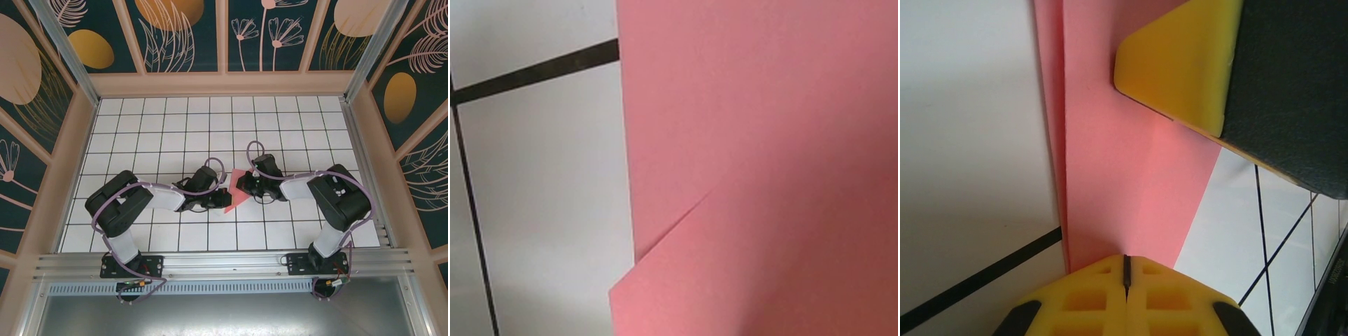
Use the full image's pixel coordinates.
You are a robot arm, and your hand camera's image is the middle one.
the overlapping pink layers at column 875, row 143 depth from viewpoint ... 6.8 cm
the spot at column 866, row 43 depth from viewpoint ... 6.7 cm
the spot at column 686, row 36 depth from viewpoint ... 8.9 cm
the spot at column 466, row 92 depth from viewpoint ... 16.3 cm
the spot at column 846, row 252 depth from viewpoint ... 7.4 cm
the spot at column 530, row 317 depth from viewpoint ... 15.6 cm
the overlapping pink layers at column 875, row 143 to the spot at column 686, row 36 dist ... 3.5 cm
